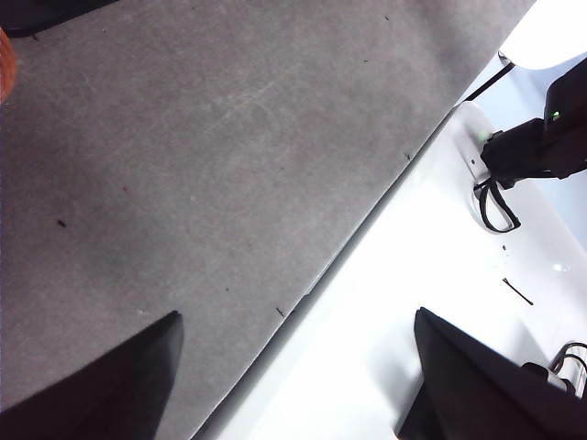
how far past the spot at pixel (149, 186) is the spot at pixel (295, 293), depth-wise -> Close to 4.3 cm.
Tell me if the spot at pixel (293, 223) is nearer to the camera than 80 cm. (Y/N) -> Y
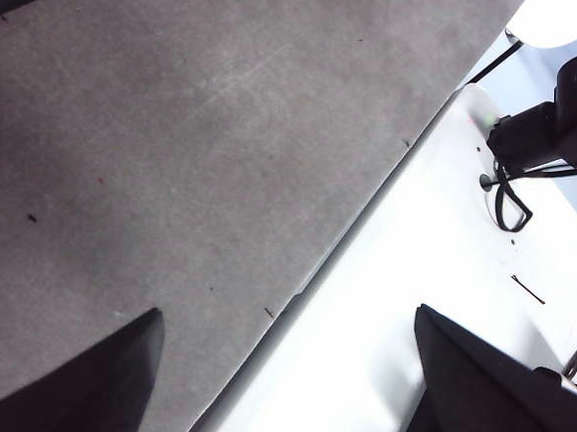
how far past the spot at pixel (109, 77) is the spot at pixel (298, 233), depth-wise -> Close to 5.2 cm.
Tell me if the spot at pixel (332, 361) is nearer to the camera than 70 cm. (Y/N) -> Y
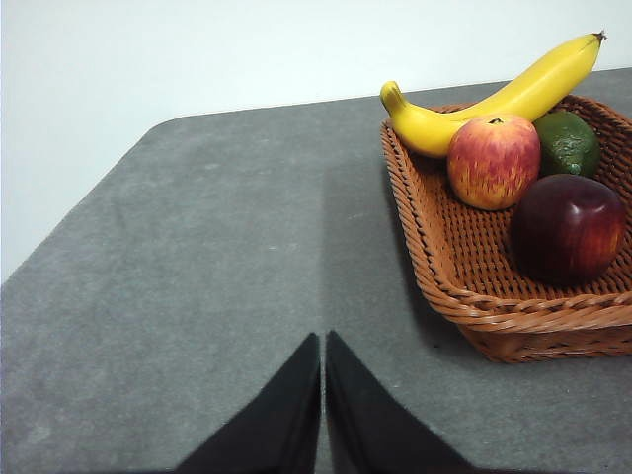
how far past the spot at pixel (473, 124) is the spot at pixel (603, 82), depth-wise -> Close to 28.4 cm.
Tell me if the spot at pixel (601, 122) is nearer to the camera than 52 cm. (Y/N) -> Y
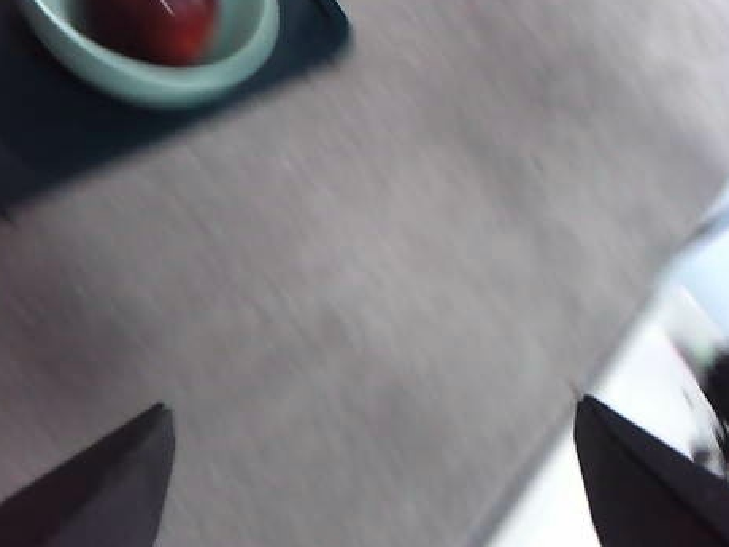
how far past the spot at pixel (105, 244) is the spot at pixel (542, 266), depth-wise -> Close to 14.4 cm.
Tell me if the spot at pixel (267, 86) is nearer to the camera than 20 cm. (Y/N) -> N
